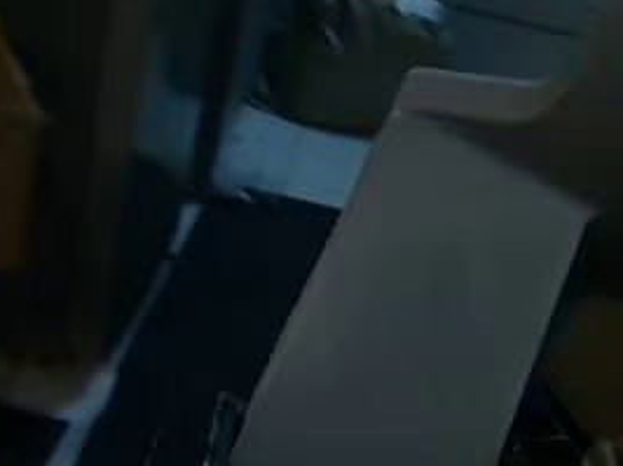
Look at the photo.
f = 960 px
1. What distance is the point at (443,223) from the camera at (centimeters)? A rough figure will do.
10
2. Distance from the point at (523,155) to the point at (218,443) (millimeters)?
43
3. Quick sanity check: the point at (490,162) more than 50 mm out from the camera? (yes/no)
Yes
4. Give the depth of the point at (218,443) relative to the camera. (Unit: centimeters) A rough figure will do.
9
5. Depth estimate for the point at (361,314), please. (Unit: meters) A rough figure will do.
0.10
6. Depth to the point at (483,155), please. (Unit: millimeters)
102
